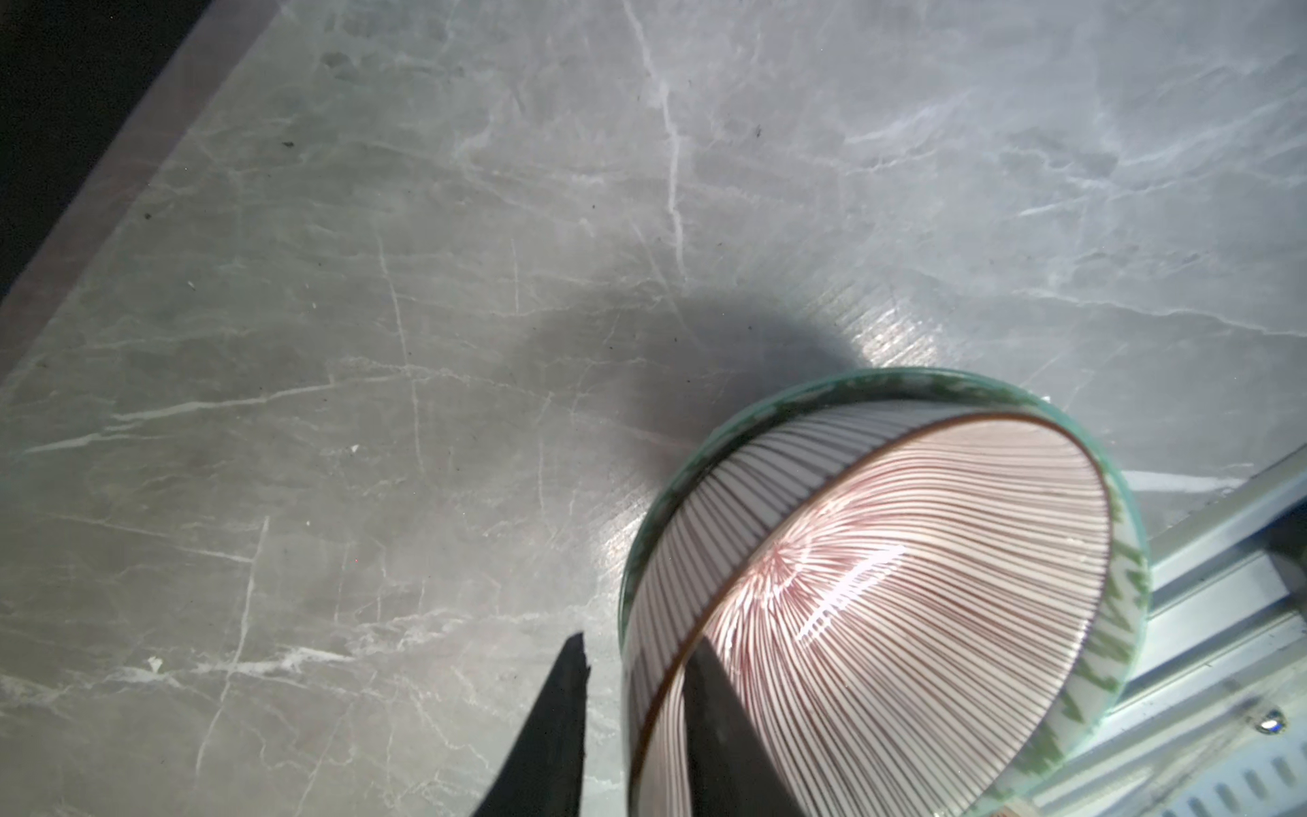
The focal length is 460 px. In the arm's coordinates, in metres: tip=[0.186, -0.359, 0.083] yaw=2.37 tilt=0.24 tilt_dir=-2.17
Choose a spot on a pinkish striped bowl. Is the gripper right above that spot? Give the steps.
Pinkish striped bowl: at (883, 601)
Going straight down, the gripper lands at: (632, 664)
Gap right in the picture ≈ 0.077 m
Gap up in the picture ≈ -0.020 m, ignoring height (the point only appears above the landing spot because of the viewpoint)
Picture right, in the arm's axes = (cos(yaw), sin(yaw)) = (cos(2.37), sin(2.37)) = (-0.717, 0.697)
Picture up, in the arm's axes = (-sin(yaw), cos(yaw)) = (-0.697, -0.717)
Move = gap right × picture right + gap up × picture up = 0.077 × (-0.717, 0.697) + (-0.020) × (-0.697, -0.717) = (-0.041, 0.068) m
Target = tip + move = (0.186, -0.359) + (-0.041, 0.068) = (0.145, -0.291) m
Distance to move = √((-0.041)² + 0.068²) = 0.079 m
Lined up (within 0.02 m)? 0.079 ≥ 0.02, so no
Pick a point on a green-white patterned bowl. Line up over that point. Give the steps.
Green-white patterned bowl: at (1124, 637)
Going straight down, the gripper lands at: (632, 664)
Gap right in the picture ≈ 0.119 m
Gap up in the picture ≈ -0.007 m, ignoring height (the point only appears above the landing spot because of the viewpoint)
Picture right, in the arm's axes = (cos(yaw), sin(yaw)) = (cos(2.37), sin(2.37)) = (-0.717, 0.697)
Picture up, in the arm's axes = (-sin(yaw), cos(yaw)) = (-0.697, -0.717)
Move = gap right × picture right + gap up × picture up = 0.119 × (-0.717, 0.697) + (-0.007) × (-0.697, -0.717) = (-0.080, 0.088) m
Target = tip + move = (0.186, -0.359) + (-0.080, 0.088) = (0.106, -0.271) m
Distance to move = √((-0.080)² + 0.088²) = 0.119 m
Lined up already (within 0.02 m)? 0.119 ≥ 0.02, so no
